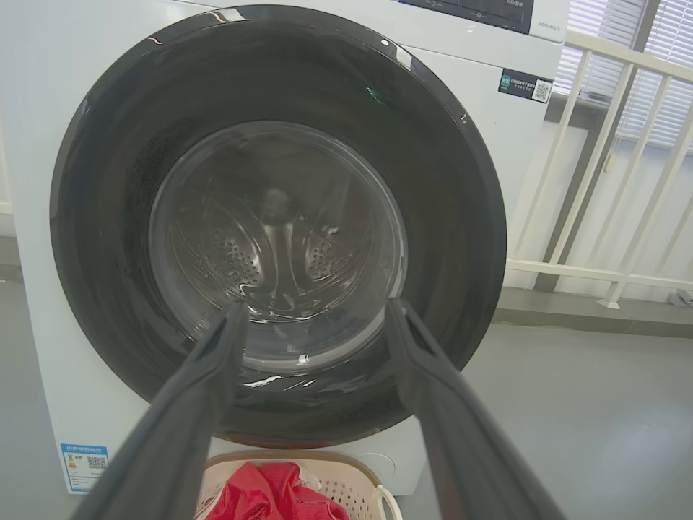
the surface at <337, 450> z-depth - 21.8 in
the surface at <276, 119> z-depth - 15.0 in
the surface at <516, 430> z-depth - 38.1 in
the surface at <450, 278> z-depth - 17.6 in
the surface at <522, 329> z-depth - 62.8 in
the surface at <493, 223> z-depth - 15.8 in
